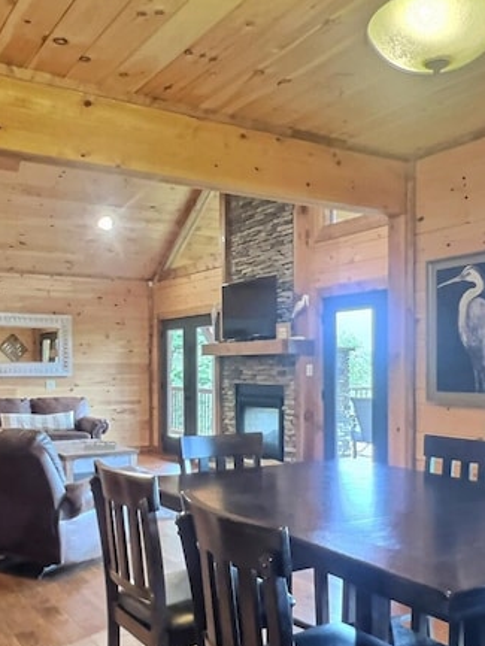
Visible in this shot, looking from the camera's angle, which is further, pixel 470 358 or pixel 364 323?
pixel 364 323

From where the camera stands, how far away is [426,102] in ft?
10.8

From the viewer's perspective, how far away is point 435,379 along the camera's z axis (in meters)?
3.85

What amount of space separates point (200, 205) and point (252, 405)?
3.13 m

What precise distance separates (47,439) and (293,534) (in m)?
2.74

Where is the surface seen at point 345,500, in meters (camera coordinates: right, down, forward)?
(0.36, 0.62, 2.29)

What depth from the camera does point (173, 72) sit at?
297 centimetres

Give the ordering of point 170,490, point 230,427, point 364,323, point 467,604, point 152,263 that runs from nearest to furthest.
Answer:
1. point 467,604
2. point 170,490
3. point 364,323
4. point 230,427
5. point 152,263

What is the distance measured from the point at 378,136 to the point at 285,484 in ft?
6.85

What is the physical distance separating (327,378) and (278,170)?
337 cm

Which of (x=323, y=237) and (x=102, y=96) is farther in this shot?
(x=323, y=237)

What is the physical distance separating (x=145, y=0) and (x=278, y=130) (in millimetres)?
1310

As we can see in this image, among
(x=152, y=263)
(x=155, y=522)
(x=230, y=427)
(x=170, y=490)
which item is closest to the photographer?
(x=155, y=522)

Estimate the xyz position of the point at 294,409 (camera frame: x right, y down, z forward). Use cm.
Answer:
(55, 93, 704)

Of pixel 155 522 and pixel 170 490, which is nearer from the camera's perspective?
pixel 155 522

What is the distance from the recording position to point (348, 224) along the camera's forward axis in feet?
20.9

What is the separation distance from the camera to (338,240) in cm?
647

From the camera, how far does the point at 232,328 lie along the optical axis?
795cm

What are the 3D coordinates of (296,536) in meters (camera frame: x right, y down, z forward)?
(0.15, 0.59, 1.79)

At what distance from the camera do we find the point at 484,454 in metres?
2.78

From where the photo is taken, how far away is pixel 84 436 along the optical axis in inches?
349

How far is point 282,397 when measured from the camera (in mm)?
7268

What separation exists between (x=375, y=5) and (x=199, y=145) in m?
1.17
